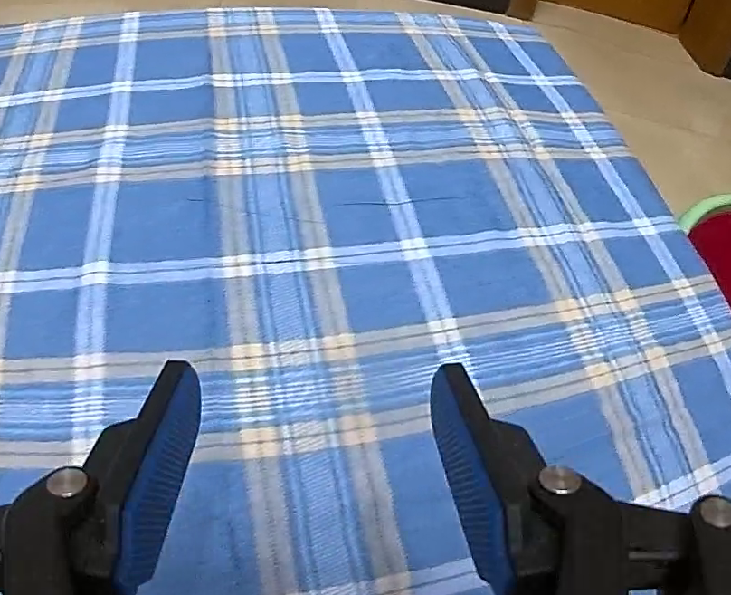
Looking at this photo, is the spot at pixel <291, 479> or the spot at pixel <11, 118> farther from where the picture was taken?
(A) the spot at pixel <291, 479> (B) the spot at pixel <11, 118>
B
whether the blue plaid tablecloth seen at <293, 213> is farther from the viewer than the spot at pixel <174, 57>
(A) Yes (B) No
B
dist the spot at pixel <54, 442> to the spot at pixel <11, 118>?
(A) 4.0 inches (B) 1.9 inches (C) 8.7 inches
C
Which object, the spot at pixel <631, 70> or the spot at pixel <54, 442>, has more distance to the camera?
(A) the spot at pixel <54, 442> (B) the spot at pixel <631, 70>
B
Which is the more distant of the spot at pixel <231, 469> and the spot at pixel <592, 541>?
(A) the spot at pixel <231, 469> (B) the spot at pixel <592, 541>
A
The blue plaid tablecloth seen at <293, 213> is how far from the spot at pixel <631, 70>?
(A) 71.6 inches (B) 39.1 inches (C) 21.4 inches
A
